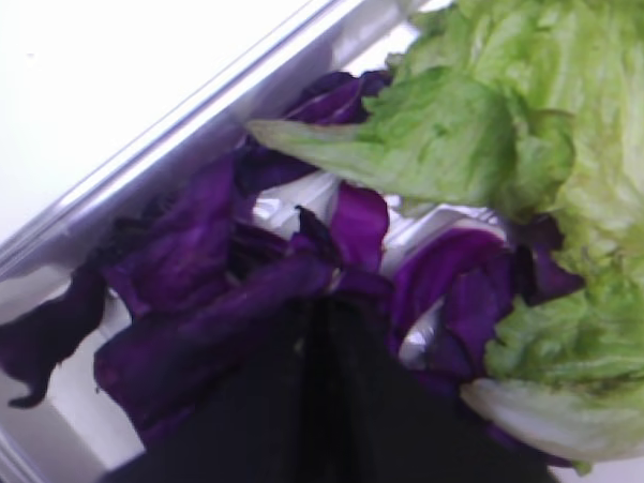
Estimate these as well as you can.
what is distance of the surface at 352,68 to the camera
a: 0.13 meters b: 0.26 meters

a: 0.13 meters

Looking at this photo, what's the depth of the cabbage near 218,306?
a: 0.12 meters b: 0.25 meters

a: 0.12 meters

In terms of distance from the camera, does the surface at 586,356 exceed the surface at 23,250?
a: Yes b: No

a: Yes

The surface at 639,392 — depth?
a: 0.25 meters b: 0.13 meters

b: 0.13 meters

